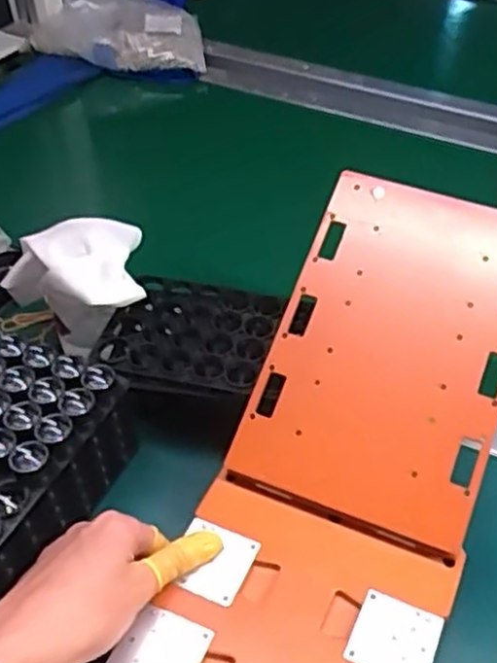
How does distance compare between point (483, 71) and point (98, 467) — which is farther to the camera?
point (483, 71)

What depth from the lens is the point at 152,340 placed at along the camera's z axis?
52.4cm

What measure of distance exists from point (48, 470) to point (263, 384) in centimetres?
14.4

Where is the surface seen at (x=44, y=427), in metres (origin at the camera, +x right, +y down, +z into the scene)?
(-0.125, 0.059, 0.457)

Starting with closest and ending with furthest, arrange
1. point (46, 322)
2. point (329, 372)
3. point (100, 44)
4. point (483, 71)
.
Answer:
point (329, 372), point (46, 322), point (100, 44), point (483, 71)

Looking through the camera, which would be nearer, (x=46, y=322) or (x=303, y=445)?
(x=303, y=445)

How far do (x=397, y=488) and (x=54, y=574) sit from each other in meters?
0.205

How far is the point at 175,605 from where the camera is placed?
42.2 cm

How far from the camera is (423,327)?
46.7 centimetres

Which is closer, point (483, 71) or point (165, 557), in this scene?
point (165, 557)

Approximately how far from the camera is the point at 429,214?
1.616 feet

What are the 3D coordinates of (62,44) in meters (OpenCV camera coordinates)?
(-0.247, -0.387, 0.980)

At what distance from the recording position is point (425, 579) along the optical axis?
421 mm

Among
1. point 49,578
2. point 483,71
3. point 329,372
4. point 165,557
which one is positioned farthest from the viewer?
point 483,71

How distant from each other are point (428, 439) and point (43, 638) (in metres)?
0.245

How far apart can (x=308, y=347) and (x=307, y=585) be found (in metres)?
0.153

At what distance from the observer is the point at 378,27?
1.304 meters

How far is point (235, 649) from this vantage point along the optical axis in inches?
15.99

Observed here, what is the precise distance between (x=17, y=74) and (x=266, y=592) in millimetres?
822

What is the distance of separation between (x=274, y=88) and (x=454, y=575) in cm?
71.2

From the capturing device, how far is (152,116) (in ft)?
3.239

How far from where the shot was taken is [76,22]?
38.67 inches

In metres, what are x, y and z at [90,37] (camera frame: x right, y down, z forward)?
(-0.205, -0.389, 0.959)
